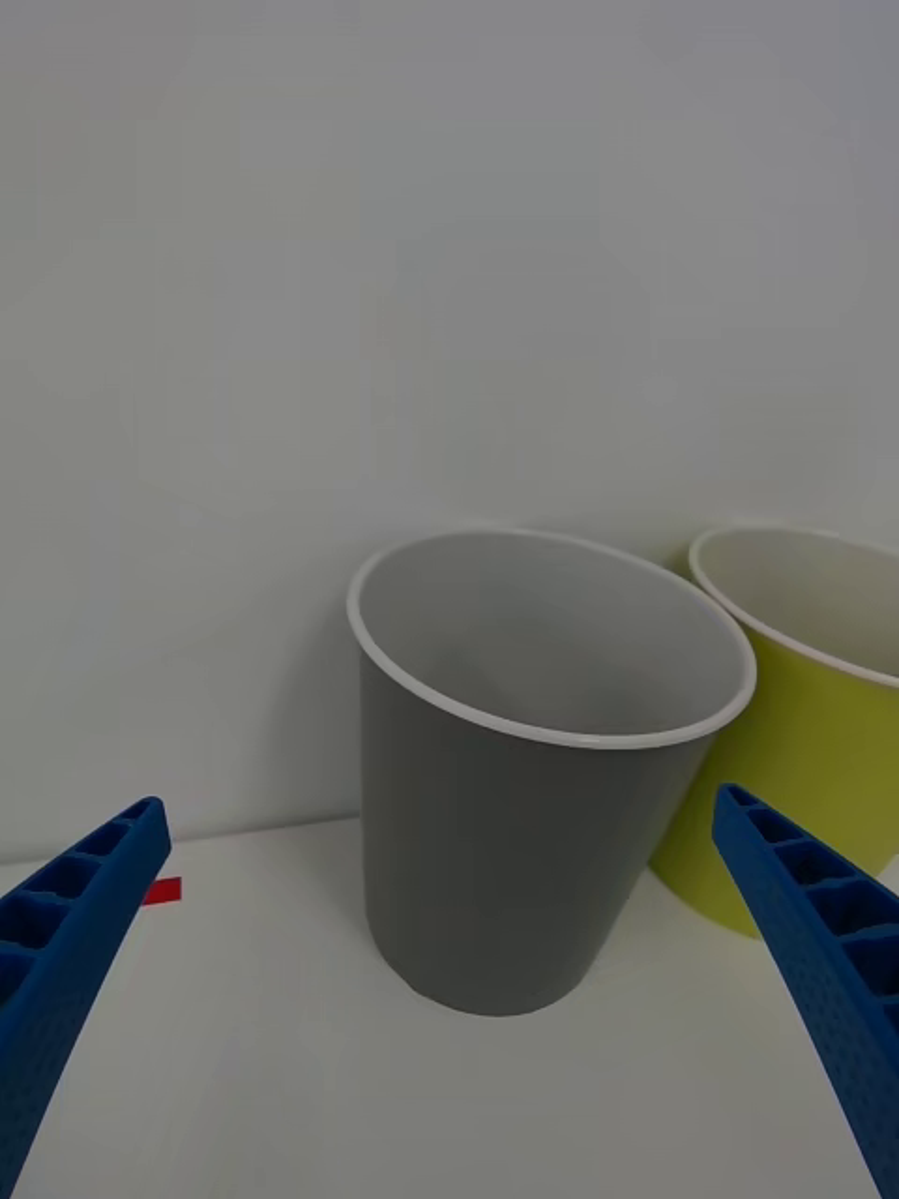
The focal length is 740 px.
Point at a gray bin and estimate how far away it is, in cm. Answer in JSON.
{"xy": [519, 742], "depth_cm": 29.7}
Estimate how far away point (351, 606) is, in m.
0.358
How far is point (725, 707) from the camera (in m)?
0.328
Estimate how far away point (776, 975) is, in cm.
47.2
